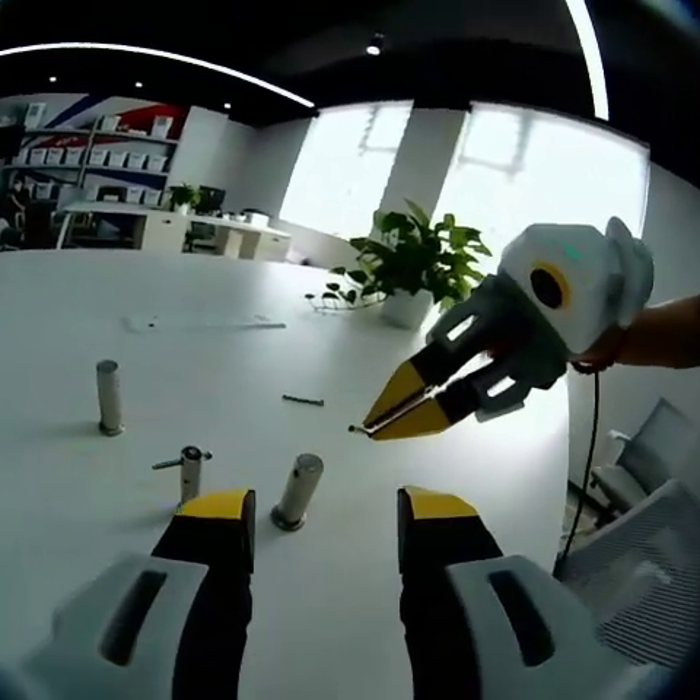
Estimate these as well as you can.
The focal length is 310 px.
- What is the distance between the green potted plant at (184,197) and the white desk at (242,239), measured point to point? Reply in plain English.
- About 86.2 centimetres, straight-line.
